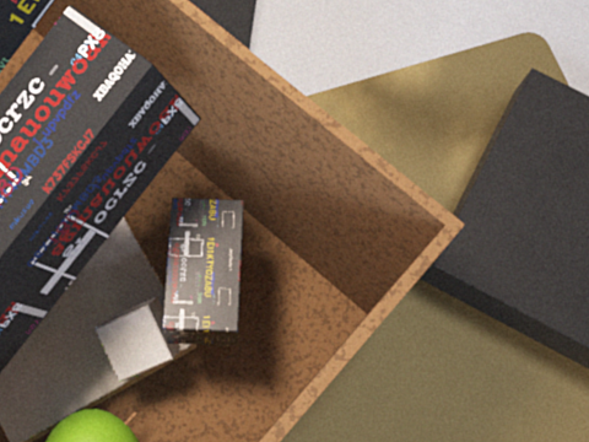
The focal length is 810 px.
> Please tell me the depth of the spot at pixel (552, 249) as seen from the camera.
about 61.7 centimeters
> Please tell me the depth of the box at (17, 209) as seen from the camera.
about 39.8 centimeters
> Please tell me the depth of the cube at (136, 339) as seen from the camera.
about 53.4 centimeters
